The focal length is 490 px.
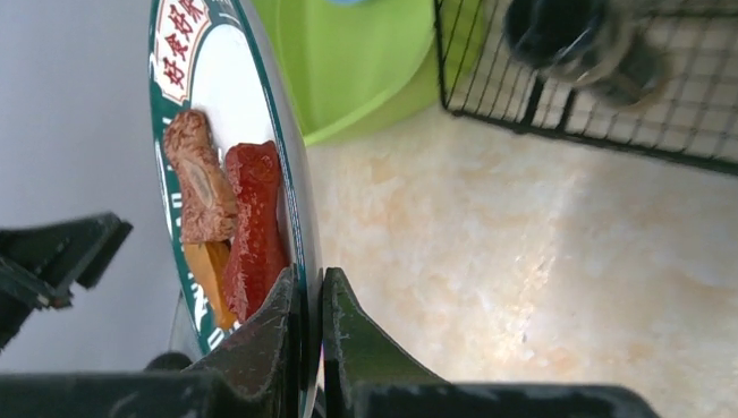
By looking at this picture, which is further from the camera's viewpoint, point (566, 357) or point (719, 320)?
point (566, 357)

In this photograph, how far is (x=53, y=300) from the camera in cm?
38.9

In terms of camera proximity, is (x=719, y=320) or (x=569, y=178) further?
(x=569, y=178)

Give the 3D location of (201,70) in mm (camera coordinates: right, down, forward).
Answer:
(-76, -63, 216)

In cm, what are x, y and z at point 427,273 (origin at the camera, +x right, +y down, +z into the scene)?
(4.9, 5.5, 42.5)

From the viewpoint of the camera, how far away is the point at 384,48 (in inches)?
18.99

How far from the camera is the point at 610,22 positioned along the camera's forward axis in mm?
190

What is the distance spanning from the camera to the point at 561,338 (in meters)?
0.33

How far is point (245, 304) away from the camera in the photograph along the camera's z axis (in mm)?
160

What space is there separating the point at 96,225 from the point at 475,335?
0.33 m

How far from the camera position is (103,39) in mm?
635

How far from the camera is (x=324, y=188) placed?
546 mm

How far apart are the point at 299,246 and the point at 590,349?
0.26 metres

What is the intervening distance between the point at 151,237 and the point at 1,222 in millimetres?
210

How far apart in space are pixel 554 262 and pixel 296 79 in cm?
36.2

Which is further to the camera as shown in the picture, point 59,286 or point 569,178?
point 59,286

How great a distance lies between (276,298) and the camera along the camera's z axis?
4.43 inches

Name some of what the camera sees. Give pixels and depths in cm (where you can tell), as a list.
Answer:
- food (234,216)
- plate (222,82): 20.3 cm
